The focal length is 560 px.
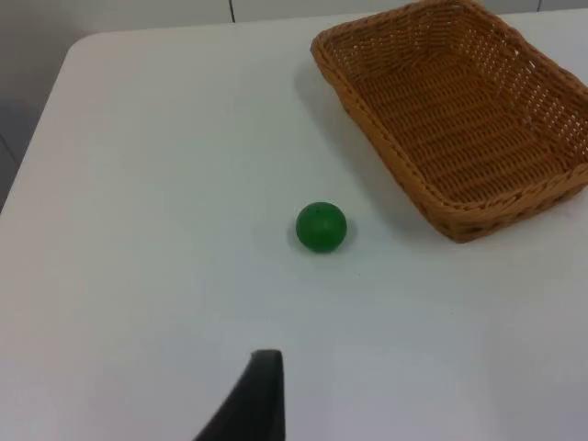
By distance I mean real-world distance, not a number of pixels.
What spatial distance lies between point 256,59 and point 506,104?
0.296 metres

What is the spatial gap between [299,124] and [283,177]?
0.082 m

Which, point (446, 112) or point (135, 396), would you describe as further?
point (446, 112)

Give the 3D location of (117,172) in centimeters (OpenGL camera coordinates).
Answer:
(-18.3, 5.9, -57.4)

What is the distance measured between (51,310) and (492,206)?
0.367m

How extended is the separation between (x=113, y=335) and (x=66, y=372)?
4.2 centimetres

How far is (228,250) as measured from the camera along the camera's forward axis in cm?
49.9

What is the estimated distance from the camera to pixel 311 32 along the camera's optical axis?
0.722 m

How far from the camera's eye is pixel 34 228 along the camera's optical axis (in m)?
0.530

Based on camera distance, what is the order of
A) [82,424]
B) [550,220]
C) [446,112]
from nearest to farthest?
[82,424], [550,220], [446,112]

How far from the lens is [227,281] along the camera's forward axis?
0.477 meters

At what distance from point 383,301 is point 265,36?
1.378ft

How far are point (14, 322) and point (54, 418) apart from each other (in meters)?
0.099

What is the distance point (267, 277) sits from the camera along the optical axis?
1.567 ft

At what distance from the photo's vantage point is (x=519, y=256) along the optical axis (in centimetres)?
47.7

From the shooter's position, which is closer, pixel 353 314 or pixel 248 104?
pixel 353 314

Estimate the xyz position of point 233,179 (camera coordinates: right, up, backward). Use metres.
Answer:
(-0.063, 0.050, -0.557)

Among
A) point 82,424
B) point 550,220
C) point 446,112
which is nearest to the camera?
point 82,424

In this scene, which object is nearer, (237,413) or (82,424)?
(237,413)

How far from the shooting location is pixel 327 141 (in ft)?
1.919

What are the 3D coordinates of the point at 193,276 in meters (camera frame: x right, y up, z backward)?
(-0.089, -0.039, -0.483)

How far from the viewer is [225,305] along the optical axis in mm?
461

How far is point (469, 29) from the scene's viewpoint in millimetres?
623
